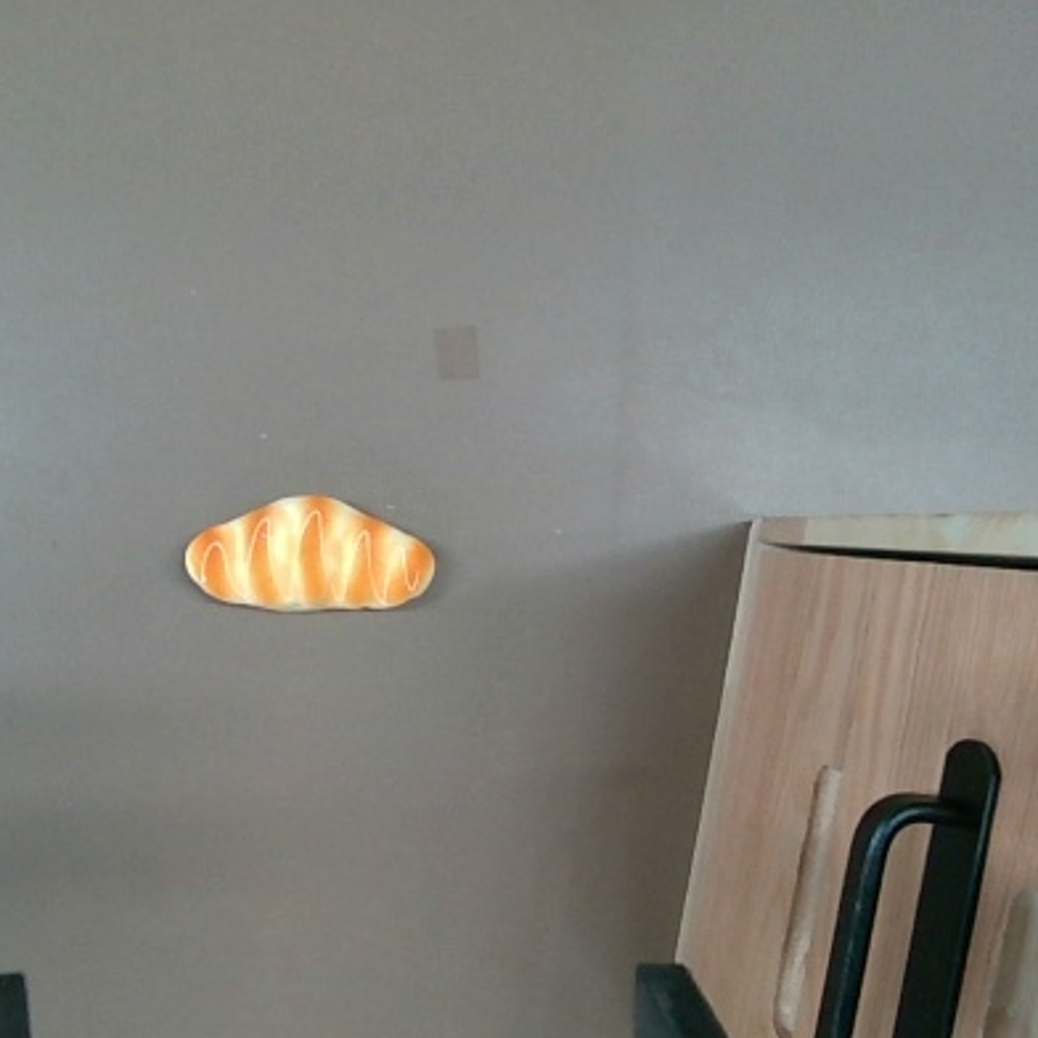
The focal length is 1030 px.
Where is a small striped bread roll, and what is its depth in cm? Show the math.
Location: (311, 557)
Endpoints: (186, 553), (432, 553)
Span in the image = 432 - 186 = 246 px
Real span ≈ 13.4 cm
Depth = focal length × real span / span in the image = 1030 × 13.4 / 246 = 56.1 cm
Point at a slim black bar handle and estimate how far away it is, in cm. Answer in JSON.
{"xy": [941, 938], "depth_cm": 33.4}
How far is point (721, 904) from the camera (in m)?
0.55
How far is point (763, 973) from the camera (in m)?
0.48
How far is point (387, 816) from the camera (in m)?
0.60
